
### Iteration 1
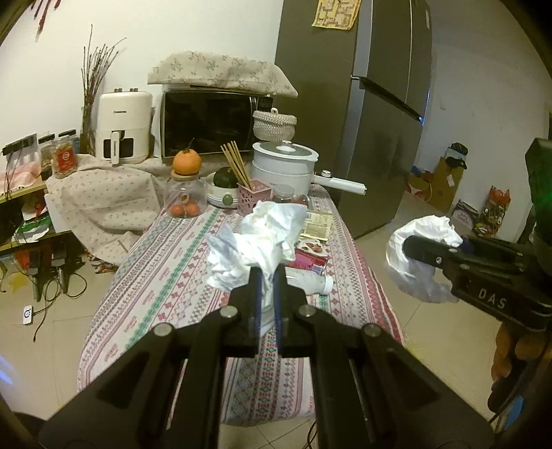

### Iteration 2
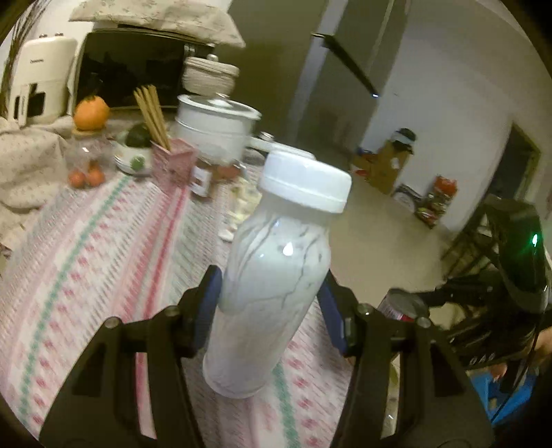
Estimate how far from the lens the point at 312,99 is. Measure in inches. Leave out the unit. 23.4
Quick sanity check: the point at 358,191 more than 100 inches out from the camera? no
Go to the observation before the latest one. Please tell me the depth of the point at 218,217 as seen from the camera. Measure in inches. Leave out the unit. 24.0
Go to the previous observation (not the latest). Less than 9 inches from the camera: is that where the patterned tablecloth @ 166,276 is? no
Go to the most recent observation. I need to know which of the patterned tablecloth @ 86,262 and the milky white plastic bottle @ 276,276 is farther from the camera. patterned tablecloth
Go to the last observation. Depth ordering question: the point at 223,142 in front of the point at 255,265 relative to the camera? no
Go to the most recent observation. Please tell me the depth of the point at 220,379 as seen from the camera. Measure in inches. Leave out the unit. 3.9
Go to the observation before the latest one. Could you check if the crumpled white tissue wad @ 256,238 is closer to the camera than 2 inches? no
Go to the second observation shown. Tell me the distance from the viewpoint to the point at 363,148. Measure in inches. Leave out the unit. 97.4
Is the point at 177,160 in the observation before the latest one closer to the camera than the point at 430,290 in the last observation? yes
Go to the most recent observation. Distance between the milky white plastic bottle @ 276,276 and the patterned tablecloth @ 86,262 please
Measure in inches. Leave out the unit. 11.9
